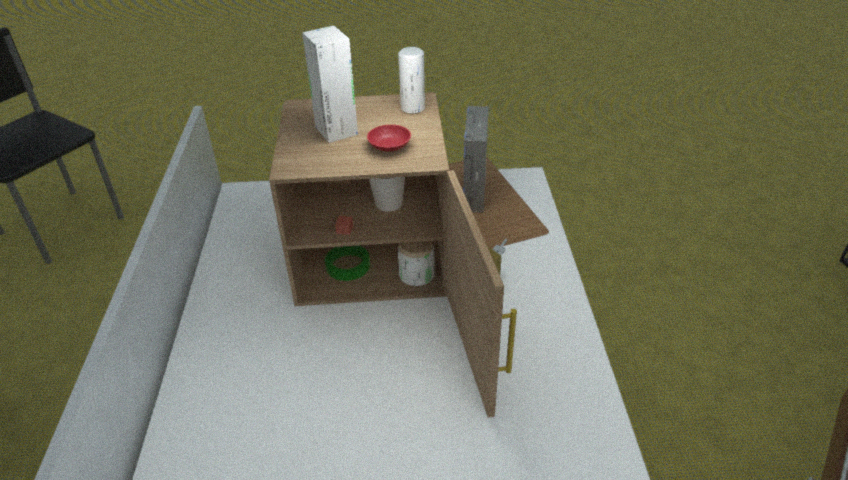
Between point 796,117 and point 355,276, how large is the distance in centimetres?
330.1

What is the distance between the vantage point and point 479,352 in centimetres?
125.4

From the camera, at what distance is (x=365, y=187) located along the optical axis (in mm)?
1557

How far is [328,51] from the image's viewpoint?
1281 mm

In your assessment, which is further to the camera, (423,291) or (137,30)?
(137,30)

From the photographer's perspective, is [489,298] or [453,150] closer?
[489,298]

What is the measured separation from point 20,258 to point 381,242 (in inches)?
92.76

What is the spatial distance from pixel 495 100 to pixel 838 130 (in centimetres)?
188.4

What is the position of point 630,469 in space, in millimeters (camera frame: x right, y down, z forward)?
(359, 399, 1183)

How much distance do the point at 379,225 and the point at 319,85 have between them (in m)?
0.315

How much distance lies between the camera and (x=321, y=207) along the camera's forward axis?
1.502 m

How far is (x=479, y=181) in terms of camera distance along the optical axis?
169.8 cm

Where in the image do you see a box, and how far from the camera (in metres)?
(475, 157), 1.655 metres

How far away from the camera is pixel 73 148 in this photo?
289.9 cm

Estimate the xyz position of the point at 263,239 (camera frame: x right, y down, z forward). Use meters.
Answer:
(-0.400, -0.001, 1.697)

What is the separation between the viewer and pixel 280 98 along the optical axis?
163.44 inches

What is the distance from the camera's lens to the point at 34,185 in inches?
136.95

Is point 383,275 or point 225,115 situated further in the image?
point 225,115
